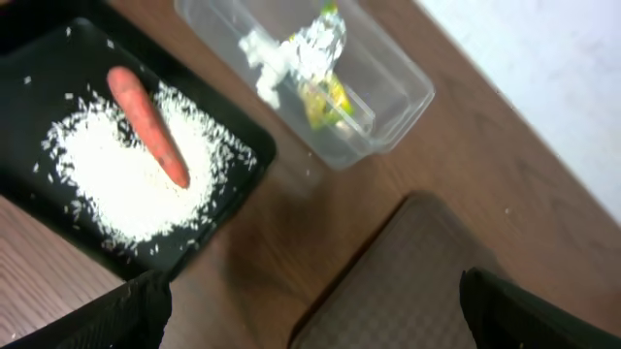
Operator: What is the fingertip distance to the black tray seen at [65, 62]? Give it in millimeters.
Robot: approx. 362 mm
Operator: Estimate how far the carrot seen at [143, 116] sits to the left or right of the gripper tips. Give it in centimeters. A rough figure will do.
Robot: left 16 cm
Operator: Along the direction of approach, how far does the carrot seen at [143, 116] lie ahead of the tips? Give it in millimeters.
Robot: approx. 223 mm
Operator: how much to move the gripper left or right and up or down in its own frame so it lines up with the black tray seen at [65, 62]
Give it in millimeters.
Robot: left 249 mm; up 36 mm
